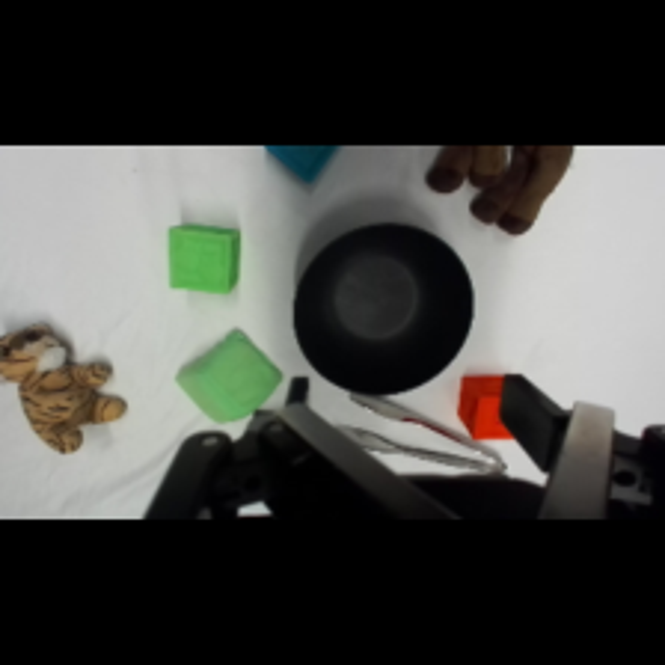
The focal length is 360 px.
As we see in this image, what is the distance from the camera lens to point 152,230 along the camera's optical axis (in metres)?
0.373

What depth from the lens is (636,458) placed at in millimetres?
99

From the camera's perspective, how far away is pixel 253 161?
1.169 ft

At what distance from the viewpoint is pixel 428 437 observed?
47.0 cm

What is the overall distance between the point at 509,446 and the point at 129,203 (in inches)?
21.18

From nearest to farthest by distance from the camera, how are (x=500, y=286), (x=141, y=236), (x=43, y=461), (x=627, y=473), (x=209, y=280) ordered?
1. (x=627, y=473)
2. (x=209, y=280)
3. (x=141, y=236)
4. (x=500, y=286)
5. (x=43, y=461)

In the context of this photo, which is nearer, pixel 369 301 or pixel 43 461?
pixel 369 301

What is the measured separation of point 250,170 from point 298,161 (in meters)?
0.049

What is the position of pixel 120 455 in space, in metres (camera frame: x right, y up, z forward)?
(-0.273, -0.152, 0.460)

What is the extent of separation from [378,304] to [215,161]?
0.222 m

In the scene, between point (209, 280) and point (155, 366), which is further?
point (155, 366)

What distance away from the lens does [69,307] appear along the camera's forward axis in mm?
395

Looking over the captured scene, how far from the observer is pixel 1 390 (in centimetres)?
42.3

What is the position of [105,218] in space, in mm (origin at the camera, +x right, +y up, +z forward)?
(-233, 122, 367)

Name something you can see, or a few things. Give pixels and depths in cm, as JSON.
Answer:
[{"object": "red cube", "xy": [482, 405], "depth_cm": 39.4}, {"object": "black bowl", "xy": [384, 307], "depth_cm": 40.7}]

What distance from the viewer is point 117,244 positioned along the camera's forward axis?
1.233 feet

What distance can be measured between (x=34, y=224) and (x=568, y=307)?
588 mm

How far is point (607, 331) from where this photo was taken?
0.432 m
